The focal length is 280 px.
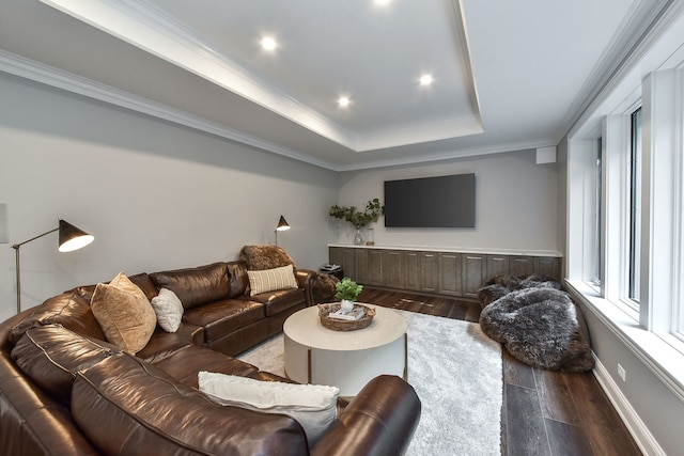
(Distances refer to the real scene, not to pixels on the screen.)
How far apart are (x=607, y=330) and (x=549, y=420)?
36.6 inches

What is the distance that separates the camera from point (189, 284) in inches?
114

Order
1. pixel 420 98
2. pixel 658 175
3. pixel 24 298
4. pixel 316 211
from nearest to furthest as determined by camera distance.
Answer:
pixel 658 175, pixel 24 298, pixel 420 98, pixel 316 211

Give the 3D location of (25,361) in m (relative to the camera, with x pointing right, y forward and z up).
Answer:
(-1.24, 1.08, -0.52)

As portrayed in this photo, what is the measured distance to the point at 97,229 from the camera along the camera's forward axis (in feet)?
8.42

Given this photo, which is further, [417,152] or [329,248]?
[329,248]

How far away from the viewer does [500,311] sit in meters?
3.06

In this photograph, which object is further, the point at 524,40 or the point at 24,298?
the point at 24,298

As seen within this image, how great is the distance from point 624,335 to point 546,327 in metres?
0.77

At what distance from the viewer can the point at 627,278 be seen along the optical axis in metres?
2.45

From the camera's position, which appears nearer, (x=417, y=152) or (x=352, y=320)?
(x=352, y=320)

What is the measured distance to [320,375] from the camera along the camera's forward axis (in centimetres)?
197

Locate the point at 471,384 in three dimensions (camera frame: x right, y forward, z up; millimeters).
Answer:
(1054, 2238, -1275)

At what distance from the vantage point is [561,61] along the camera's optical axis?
6.77 ft

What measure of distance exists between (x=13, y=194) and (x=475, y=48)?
3601 millimetres

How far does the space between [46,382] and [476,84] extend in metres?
3.21

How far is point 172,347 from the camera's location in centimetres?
198

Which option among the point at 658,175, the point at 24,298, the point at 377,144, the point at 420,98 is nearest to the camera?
the point at 658,175

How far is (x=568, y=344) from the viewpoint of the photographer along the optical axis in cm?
245

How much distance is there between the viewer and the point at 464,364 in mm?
2531

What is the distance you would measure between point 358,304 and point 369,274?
104 inches

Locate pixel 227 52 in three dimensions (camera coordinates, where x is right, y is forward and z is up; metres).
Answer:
(-0.98, 2.35, 1.50)

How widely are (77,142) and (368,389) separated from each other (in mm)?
3128
